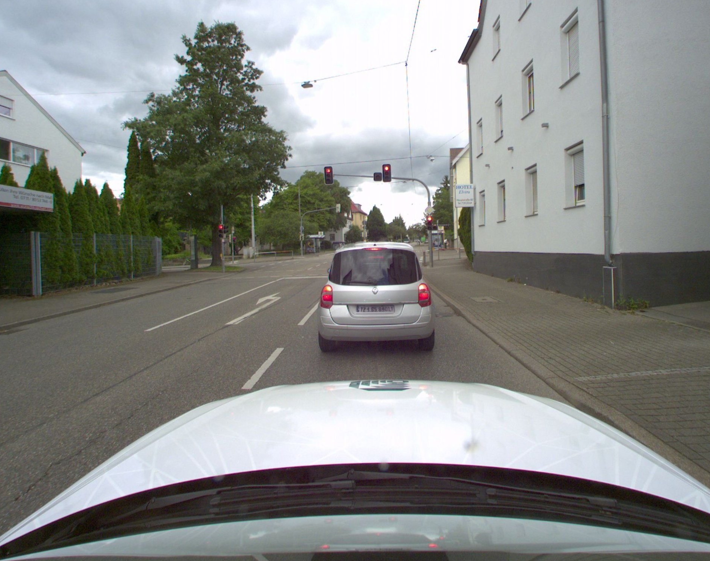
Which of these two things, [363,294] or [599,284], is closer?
[363,294]

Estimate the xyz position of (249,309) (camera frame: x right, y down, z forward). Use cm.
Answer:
(-254, 66, 909)

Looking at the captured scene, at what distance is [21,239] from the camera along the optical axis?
1313 cm

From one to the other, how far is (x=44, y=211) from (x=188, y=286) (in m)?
5.55

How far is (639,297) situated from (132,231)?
64.4ft

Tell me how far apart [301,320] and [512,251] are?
782 centimetres

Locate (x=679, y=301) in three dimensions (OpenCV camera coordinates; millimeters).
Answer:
(6190, 389, 6688)

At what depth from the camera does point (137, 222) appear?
59.5 feet

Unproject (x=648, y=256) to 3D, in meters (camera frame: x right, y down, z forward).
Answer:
(5.63, -0.46, 6.65)

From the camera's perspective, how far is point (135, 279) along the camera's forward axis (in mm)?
18012

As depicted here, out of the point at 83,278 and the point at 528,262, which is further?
the point at 83,278

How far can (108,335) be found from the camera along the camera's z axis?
23.7 feet

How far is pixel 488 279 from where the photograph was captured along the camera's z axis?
41.6 ft

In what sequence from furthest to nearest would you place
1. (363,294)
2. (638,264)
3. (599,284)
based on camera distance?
1. (599,284)
2. (638,264)
3. (363,294)

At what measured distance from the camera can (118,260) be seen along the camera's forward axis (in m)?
16.7

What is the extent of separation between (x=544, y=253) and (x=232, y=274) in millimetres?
17708

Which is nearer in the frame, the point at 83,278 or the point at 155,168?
the point at 83,278

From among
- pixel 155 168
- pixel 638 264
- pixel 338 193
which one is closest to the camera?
pixel 638 264

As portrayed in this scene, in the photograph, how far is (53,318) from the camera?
9.68m

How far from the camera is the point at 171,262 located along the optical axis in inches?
1706

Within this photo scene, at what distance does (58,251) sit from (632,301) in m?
17.2

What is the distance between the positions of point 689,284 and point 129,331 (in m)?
10.8

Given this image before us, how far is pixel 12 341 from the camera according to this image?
727 centimetres
